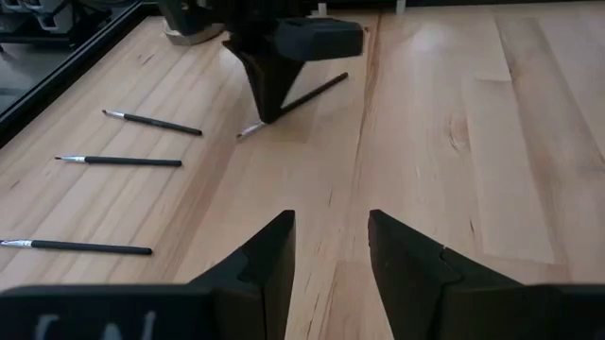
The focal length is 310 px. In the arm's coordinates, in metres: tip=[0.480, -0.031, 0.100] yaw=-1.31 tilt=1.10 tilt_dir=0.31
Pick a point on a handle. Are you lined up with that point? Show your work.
Handle: at (44, 245)
Where the gripper would land if lowered vertically: (341, 319)
Error right in the picture: about -0.233 m
Error up in the picture: about 0.064 m
Picture right, in the arm's axes = (cos(yaw), sin(yaw)) = (cos(-1.31), sin(-1.31)) = (0.258, -0.966)
Picture up, in the arm's axes = (-sin(yaw), cos(yaw)) = (0.966, 0.258)
Move = error right * picture right + error up * picture up = -0.233 * (0.258, -0.966) + 0.064 * (0.966, 0.258) = (0.002, 0.242) m
Target = tip + move = (0.480, -0.031) + (0.002, 0.242) = (0.482, 0.211) m
Length of the move = sqrt(0.002^2 + 0.242^2) = 0.242 m
Lined up (within 0.02 m)? 0.242 >= 0.02, so no
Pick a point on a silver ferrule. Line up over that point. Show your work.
Silver ferrule: at (20, 244)
Where the gripper would land if lowered vertically: (341, 319)
Error right in the picture: about -0.258 m
Error up in the picture: about 0.067 m
Picture right, in the arm's axes = (cos(yaw), sin(yaw)) = (cos(-1.31), sin(-1.31)) = (0.258, -0.966)
Picture up, in the arm's axes = (-sin(yaw), cos(yaw)) = (0.966, 0.258)
Move = error right * picture right + error up * picture up = -0.258 * (0.258, -0.966) + 0.067 * (0.966, 0.258) = (-0.002, 0.267) m
Target = tip + move = (0.480, -0.031) + (-0.002, 0.267) = (0.478, 0.236) m
Length of the move = sqrt((-0.002)^2 + 0.267^2) = 0.267 m
Lined up before the move (within 0.02 m)? 0.267 >= 0.02, so no
